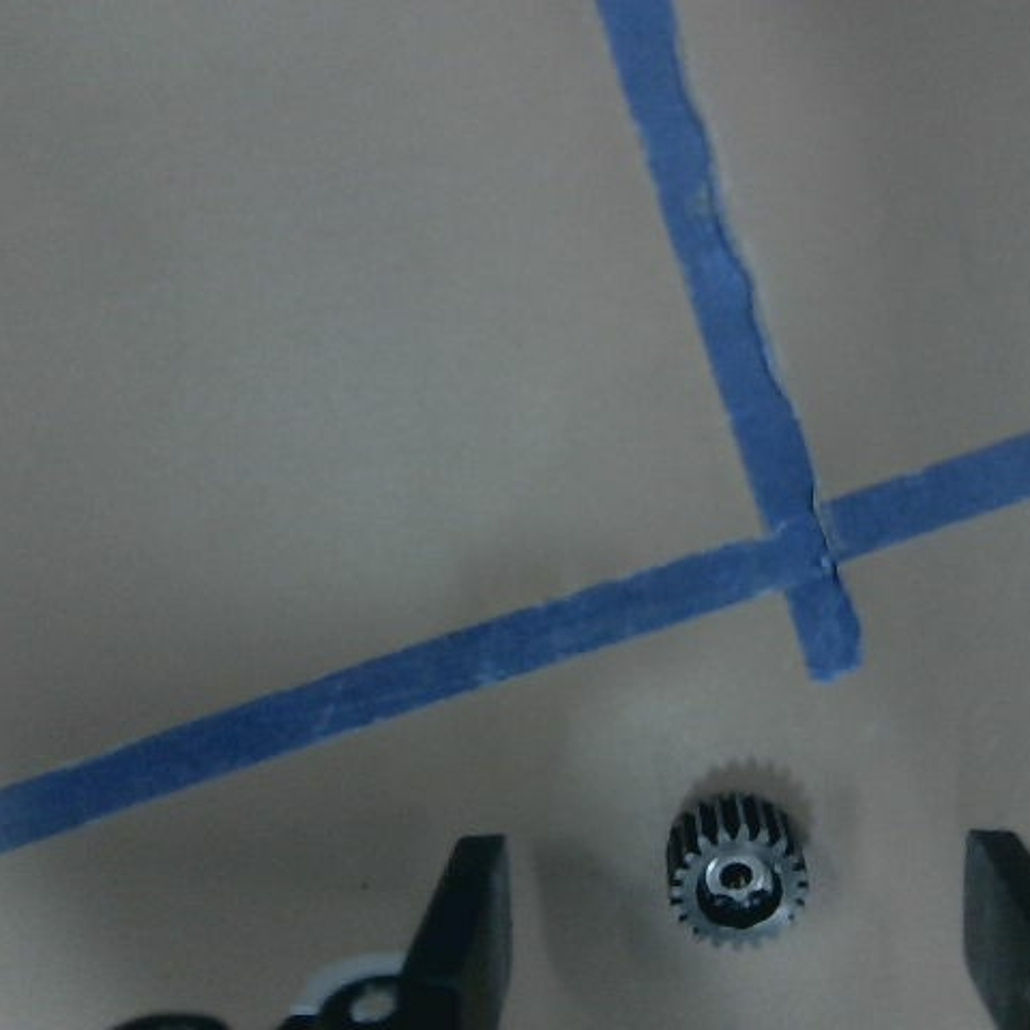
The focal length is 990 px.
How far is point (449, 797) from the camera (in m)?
0.159
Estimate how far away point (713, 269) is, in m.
0.142
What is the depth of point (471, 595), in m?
0.152
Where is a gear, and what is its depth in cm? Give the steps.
Pixel: (739, 870)
Edges: (738, 795), (738, 943)
Size in the image = 943 - 795 = 148 px
Real size ~ 2.5 cm
Distance from the camera = focal length * real size / size in the image = 990 * 2.5 / 148 = 16.7 cm
